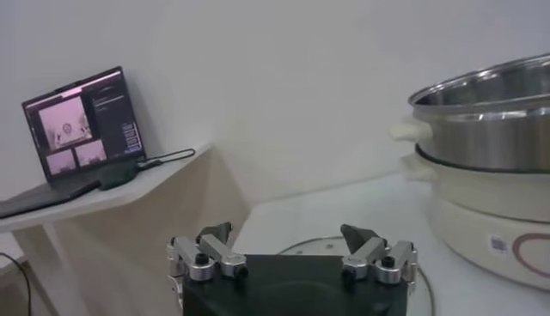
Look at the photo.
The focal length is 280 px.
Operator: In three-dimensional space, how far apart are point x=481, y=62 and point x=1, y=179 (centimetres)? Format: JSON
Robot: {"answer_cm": 141.4}
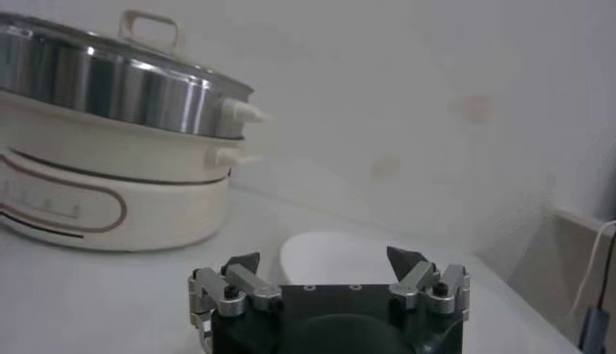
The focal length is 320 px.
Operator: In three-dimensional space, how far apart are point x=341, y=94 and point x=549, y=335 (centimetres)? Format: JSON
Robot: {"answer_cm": 56.7}
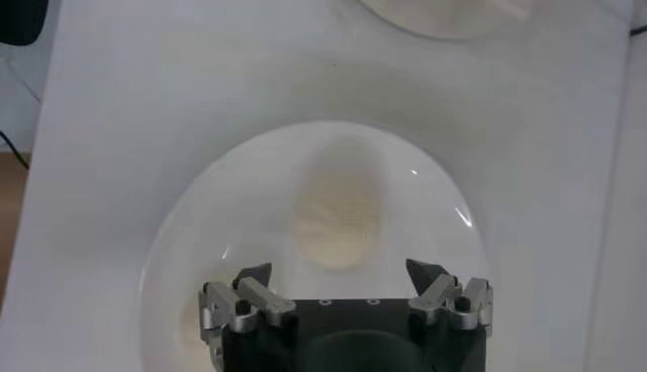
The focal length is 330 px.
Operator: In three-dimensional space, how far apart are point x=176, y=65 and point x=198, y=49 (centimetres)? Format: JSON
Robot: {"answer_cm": 2.3}
